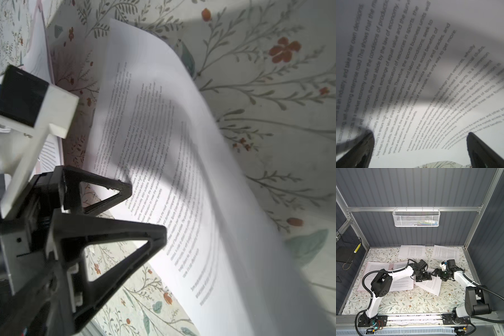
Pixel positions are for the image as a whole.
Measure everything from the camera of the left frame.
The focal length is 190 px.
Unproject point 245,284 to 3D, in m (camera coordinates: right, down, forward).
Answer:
(0.033, 0.047, 0.086)

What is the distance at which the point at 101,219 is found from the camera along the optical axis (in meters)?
0.114

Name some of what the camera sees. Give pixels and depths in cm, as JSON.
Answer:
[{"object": "buckled sheet", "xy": [163, 146], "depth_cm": 19.1}]

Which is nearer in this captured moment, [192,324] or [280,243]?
[280,243]

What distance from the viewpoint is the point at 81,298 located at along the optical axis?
0.364ft

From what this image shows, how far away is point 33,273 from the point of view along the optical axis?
0.344 ft

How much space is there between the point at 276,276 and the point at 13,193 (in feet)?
0.625

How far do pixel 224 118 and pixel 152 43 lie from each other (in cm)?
10.1

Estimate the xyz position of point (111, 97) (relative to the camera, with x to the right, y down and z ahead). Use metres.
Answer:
(-0.070, -0.082, 0.226)

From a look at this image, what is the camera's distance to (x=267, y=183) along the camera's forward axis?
142mm

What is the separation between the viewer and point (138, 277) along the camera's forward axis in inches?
9.75

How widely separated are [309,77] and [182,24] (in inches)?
4.08

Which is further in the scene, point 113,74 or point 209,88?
point 113,74

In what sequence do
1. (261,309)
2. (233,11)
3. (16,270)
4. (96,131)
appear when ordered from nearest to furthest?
1. (261,309)
2. (16,270)
3. (233,11)
4. (96,131)

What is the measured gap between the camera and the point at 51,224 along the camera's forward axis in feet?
0.314

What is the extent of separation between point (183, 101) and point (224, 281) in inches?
6.04

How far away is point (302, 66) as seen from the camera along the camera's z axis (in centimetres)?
12.1

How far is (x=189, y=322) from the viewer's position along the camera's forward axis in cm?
20.5
